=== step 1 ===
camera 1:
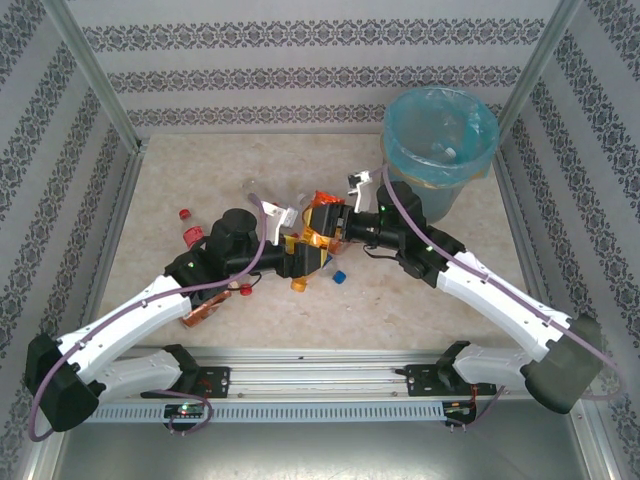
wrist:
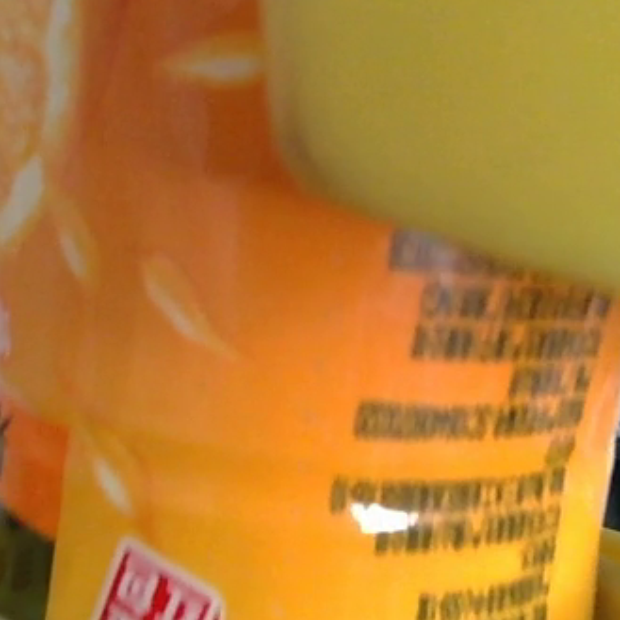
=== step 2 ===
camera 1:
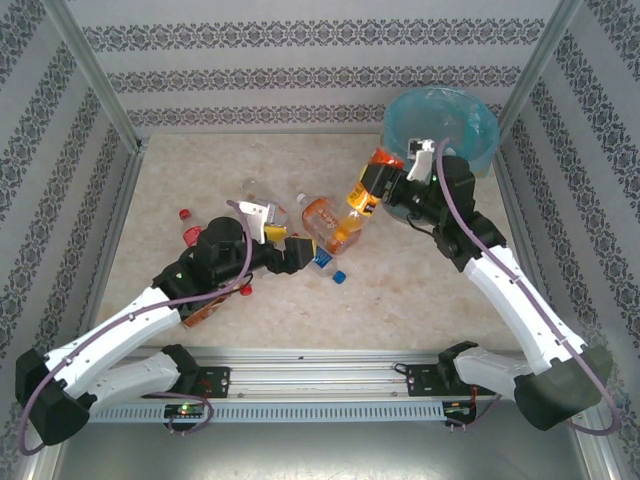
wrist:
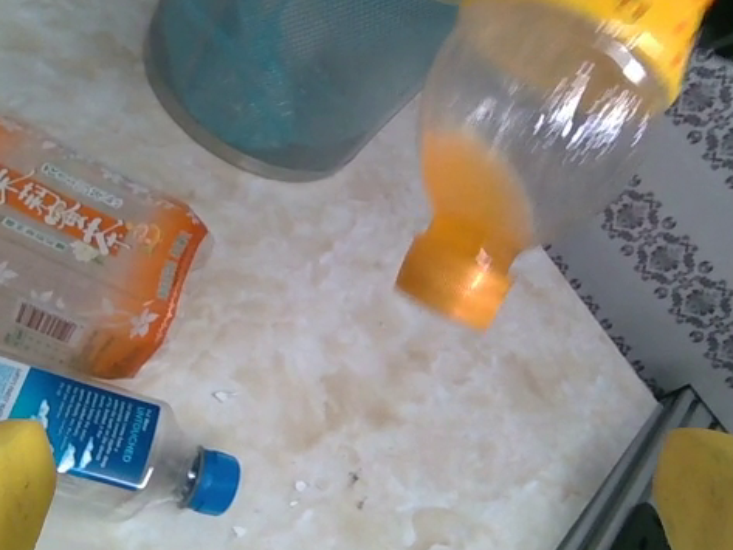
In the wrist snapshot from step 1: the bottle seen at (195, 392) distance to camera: 5.3 cm
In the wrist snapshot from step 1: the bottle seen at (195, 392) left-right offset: 0.5 cm to the left
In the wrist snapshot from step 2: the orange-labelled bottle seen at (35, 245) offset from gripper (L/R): 14.9 cm to the left
